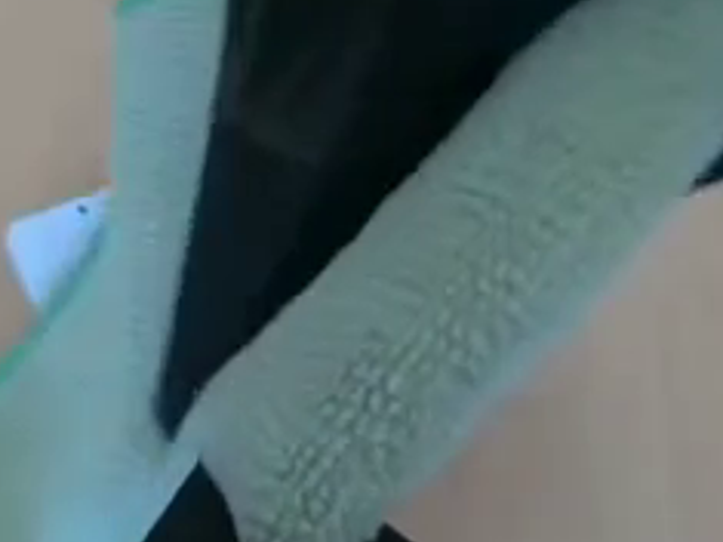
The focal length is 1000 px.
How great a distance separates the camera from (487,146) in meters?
0.101

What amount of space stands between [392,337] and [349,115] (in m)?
0.024

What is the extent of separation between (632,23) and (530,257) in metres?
0.025

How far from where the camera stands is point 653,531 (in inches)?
9.92

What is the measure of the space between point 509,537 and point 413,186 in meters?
0.160

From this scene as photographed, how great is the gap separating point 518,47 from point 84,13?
21.4 centimetres

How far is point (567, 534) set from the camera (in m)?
0.247

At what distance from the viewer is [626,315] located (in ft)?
0.909

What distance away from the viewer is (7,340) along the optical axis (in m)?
0.239

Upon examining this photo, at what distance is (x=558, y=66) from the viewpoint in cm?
10.3

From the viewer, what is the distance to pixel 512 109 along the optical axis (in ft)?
0.336

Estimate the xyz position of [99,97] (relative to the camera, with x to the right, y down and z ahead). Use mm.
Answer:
(-74, -49, 276)

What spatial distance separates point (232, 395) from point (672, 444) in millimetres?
191

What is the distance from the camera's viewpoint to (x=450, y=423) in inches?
3.63

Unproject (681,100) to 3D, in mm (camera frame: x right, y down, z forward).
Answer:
(29, -16, 104)

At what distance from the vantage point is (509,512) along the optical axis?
246mm

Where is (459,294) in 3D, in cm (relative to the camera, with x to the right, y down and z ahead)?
(0.8, 0.2, 9.4)
